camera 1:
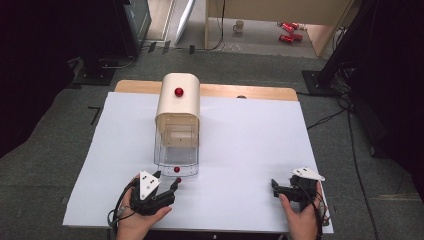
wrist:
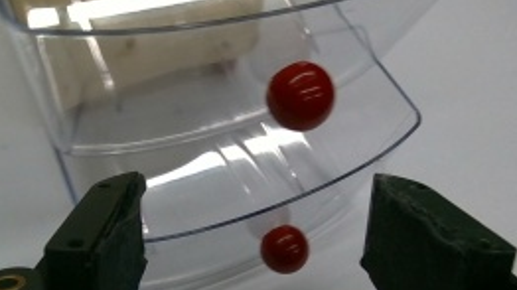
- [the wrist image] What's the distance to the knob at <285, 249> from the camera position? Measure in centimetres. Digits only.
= 15
